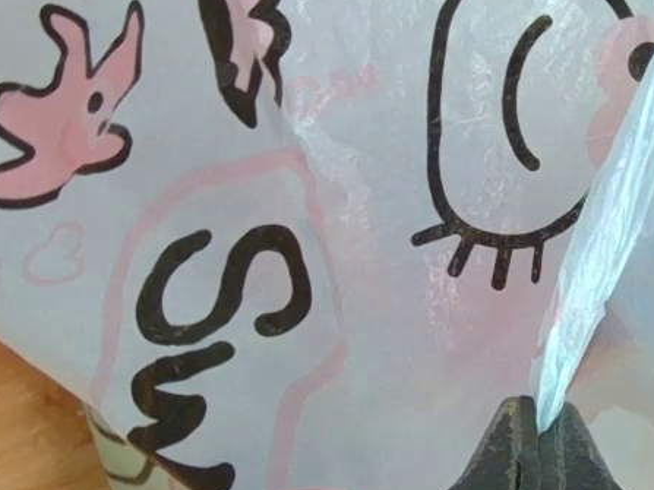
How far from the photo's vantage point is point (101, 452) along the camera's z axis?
378mm

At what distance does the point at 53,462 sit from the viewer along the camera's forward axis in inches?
14.91

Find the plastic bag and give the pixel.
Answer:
(321, 101)

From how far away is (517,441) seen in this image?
12.5cm

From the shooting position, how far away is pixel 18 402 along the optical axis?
0.38m
